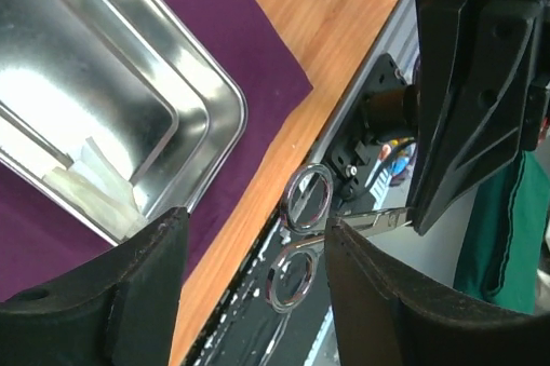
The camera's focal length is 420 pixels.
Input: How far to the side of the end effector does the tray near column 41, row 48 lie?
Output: Left 6.0 inches.
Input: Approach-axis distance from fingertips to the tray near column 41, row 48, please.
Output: Roughly 6.5 inches.
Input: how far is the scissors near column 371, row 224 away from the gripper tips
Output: Roughly 3.1 inches.
